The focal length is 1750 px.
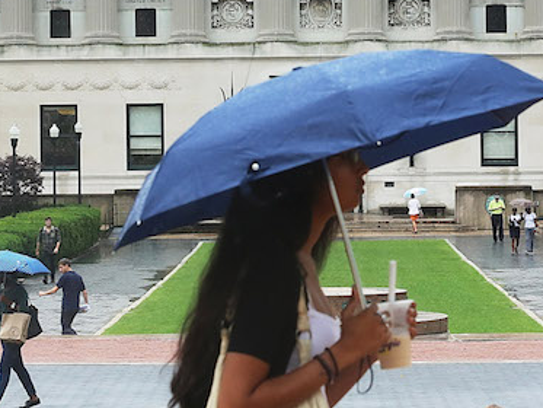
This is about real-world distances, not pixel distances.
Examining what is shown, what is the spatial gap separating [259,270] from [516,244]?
1921 inches

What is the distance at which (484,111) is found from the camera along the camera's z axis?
6.14 m

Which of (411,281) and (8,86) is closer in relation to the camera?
(411,281)

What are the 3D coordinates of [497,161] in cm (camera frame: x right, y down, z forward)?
(930, -177, 7194)

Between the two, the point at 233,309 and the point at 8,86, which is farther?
the point at 8,86

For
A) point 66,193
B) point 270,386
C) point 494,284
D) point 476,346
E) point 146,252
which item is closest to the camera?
point 270,386

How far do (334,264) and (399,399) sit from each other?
23.1m

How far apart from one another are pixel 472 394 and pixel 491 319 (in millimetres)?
9927

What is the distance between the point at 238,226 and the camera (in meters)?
5.71

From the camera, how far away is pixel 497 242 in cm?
5790

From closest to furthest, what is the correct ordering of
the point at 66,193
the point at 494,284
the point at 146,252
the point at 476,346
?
1. the point at 476,346
2. the point at 494,284
3. the point at 146,252
4. the point at 66,193

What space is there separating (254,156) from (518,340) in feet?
89.4

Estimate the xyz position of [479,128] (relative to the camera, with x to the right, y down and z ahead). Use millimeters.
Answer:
(794, -286, 6661)

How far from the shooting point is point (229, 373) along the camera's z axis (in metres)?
5.43

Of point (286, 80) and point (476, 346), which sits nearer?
point (286, 80)

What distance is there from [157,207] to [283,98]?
569 millimetres

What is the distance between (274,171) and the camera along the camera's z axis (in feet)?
18.8

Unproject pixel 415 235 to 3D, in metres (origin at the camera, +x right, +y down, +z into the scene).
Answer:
(5.11, 1.11, 62.00)

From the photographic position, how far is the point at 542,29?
71572mm

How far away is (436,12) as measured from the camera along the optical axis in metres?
72.7

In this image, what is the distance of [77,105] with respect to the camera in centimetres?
7263

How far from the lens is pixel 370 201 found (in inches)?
2750

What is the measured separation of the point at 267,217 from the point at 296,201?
16 cm
